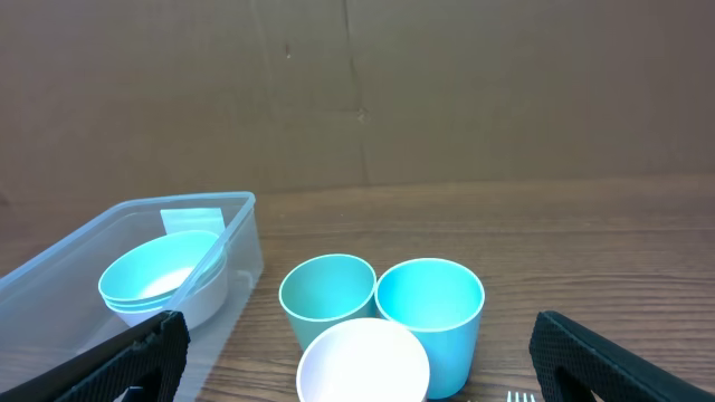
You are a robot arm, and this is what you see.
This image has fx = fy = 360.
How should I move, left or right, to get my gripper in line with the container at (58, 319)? Left, as far as I can tell.
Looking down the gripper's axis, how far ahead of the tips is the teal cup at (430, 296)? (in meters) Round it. 0.17 meters forward.
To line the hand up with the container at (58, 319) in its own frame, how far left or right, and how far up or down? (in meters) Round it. Move the gripper 0.29 meters left and 0.18 meters down.
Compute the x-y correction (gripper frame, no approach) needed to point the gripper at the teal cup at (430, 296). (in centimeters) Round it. Aligning the claw with the teal cup at (430, 296) in the gripper frame takes 6 centimeters right and 12 centimeters down.
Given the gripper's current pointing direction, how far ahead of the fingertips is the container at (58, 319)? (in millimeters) That'd be 197 millimeters.
